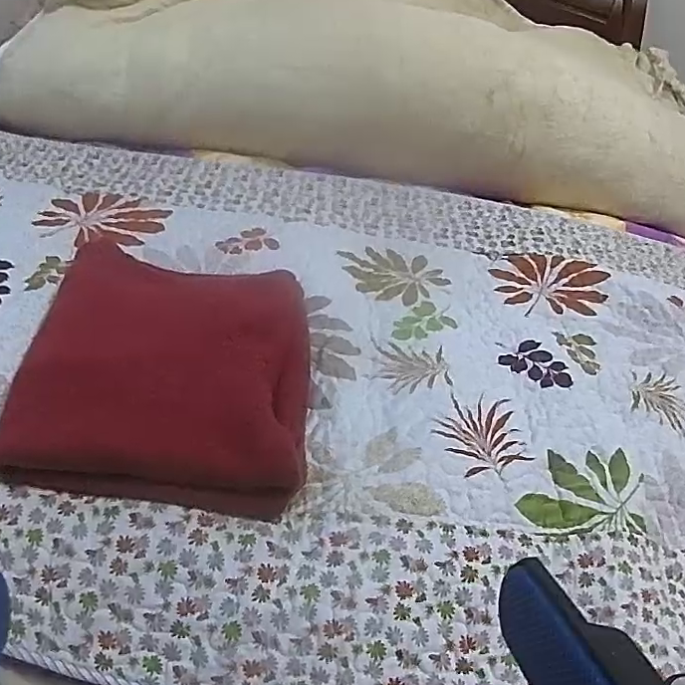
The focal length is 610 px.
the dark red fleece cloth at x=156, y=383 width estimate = 23 cm
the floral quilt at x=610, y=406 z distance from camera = 53 cm
